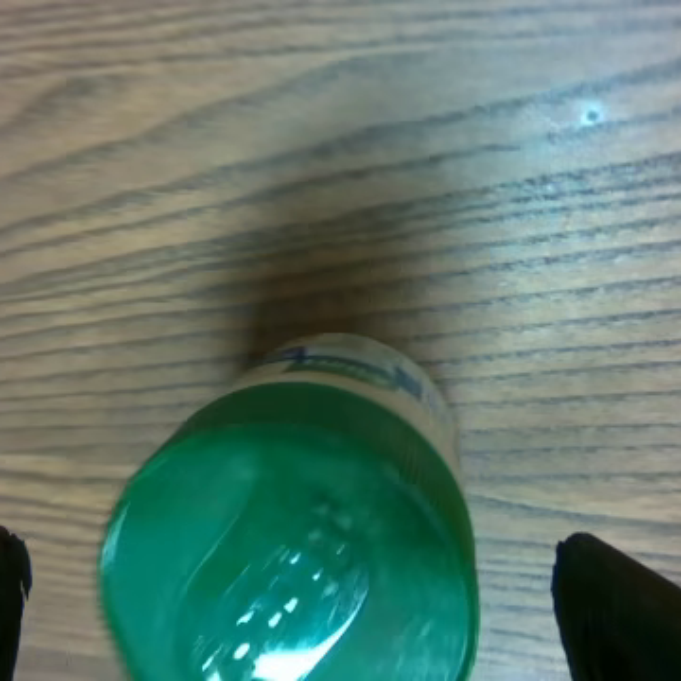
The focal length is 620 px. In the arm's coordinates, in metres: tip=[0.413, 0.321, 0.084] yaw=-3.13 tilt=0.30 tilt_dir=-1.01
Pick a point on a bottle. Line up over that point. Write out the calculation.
Bottle: at (290, 564)
Where the gripper would land: (301, 563)
Error right in the picture ~ -0.001 m
Error up in the picture ~ 0.001 m
Picture right, in the arm's axes = (cos(yaw), sin(yaw)) = (cos(-3.13), sin(-3.13)) = (-1.000, -0.012)
Picture up, in the arm's axes = (-sin(yaw), cos(yaw)) = (0.012, -1.000)
Move = error right * picture right + error up * picture up = -0.001 * (-1.000, -0.012) + 0.001 * (0.012, -1.000) = (0.001, -0.001) m
Target = tip + move = (0.413, 0.321) + (0.001, -0.001) = (0.414, 0.320) m
Distance to move = sqrt(0.001**2 + (-0.001)**2) = 0.001 m
Lined up before moving (within 0.02 m)? 0.001 < 0.02, so yes
